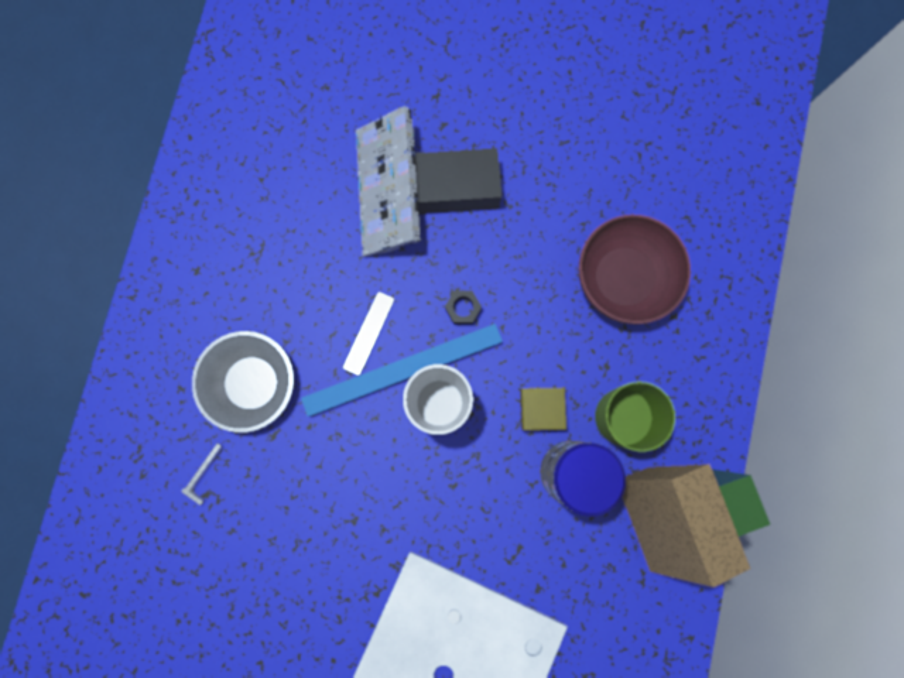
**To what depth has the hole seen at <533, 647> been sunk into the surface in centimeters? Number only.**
0.9

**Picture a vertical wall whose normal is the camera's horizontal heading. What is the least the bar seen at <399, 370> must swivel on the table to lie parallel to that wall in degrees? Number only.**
21

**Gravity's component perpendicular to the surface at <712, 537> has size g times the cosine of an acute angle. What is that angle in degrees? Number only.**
14

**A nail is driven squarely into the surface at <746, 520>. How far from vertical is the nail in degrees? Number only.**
0

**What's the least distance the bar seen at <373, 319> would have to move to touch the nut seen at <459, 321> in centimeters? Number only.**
6.3

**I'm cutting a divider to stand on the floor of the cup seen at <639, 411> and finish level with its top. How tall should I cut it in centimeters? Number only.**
6.9

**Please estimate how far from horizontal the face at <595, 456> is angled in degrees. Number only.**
0

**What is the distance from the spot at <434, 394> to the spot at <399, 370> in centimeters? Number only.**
5.1

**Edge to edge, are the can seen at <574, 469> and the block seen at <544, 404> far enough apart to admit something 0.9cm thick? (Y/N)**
Y

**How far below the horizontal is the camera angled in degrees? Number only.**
82

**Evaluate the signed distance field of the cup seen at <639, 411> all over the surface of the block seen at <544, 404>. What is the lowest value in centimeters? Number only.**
3.6

